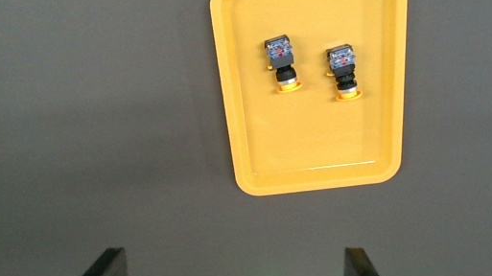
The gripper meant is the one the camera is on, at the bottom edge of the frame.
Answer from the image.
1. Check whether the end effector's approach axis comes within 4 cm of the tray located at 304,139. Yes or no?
No.
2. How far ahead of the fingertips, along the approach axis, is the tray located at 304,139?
0.439 m.
